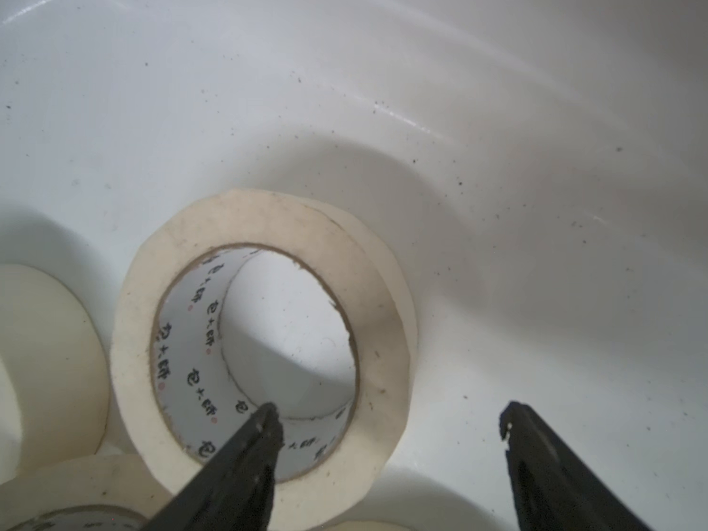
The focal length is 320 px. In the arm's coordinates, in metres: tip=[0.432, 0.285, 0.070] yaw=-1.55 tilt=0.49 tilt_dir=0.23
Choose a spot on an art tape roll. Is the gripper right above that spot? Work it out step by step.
Art tape roll: pixel (25, 358)
Where the gripper would land: (401, 405)
Error right in the image: about -0.162 m
Error up in the image: about 0.004 m
Image right, in the arm's axes = (cos(yaw), sin(yaw)) = (cos(-1.55), sin(-1.55)) = (0.021, -1.000)
Image up, in the arm's axes = (-sin(yaw), cos(yaw)) = (1.000, 0.021)
Move = error right * image right + error up * image up = -0.162 * (0.021, -1.000) + 0.004 * (1.000, 0.021) = (0.001, 0.162) m
New position = tip + move = (0.432, 0.285) + (0.001, 0.162) = (0.433, 0.447) m
Distance to move = sqrt(0.001^2 + 0.162^2) = 0.162 m
Lined up (within 0.02 m)? 0.162 >= 0.02, so no
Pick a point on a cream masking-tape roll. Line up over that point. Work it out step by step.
Cream masking-tape roll: pixel (94, 492)
Where the gripper would land: (401, 405)
Error right in the image: about -0.126 m
Error up in the image: about -0.045 m
Image right, in the arm's axes = (cos(yaw), sin(yaw)) = (cos(-1.55), sin(-1.55)) = (0.021, -1.000)
Image up, in the arm's axes = (-sin(yaw), cos(yaw)) = (1.000, 0.021)
Move = error right * image right + error up * image up = -0.126 * (0.021, -1.000) + (-0.045) * (1.000, 0.021) = (-0.048, 0.125) m
New position = tip + move = (0.432, 0.285) + (-0.048, 0.125) = (0.384, 0.410) m
Distance to move = sqrt((-0.048)^2 + 0.125^2) = 0.134 m
Lined up before moving (within 0.02 m)? 0.134 >= 0.02, so no
